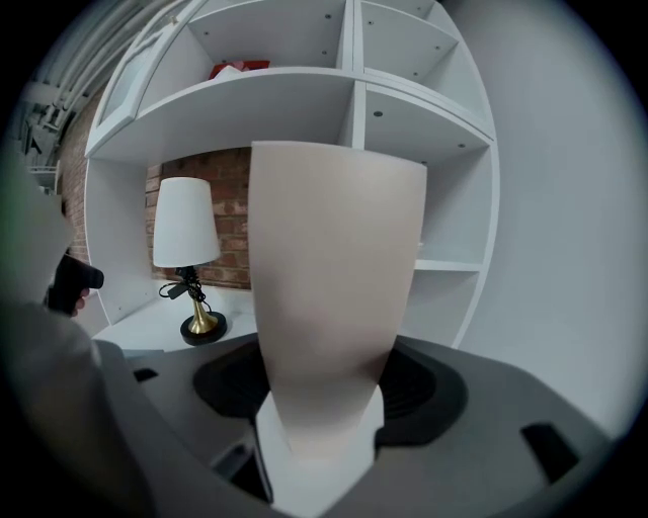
<question>Camera-to-spot at 331,118 range? Give it in inches.</question>
<answer>Looking through the camera, the spot at 331,118 is about 9.3 inches away.</answer>
<question>What depth would a depth sensor at the camera report for the spot at 443,140? Give it in inches.</question>
<answer>The distance between the camera and the spot at 443,140 comes out to 8.2 inches.</answer>
<question>How far into the scene is the point at 334,292, counting from the camera? Give it in inches.</question>
<answer>The point at 334,292 lies at roughly 2.0 inches from the camera.</answer>
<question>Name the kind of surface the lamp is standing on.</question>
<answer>The lamp is standing on a white shelf in a shelving unit.</answer>
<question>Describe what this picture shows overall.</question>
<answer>A wide fisheye view shows a large, pale, smooth tapered object held up close in front of a white shelving unit. A small table lamp with a white shade, a gold-coloured stem and a black base stands on the left, and something red lies on a shelf above it. Part of a person holding a black object is visible at the left edge.</answer>
